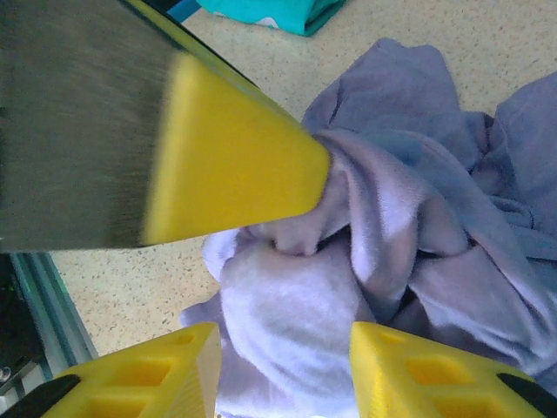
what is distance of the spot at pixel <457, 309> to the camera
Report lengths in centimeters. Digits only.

9.8

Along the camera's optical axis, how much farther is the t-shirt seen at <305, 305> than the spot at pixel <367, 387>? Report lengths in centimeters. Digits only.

2.2

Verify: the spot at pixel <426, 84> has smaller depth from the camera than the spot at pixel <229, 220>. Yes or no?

No

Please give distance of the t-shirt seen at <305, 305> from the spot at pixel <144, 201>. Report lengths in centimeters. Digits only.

5.7

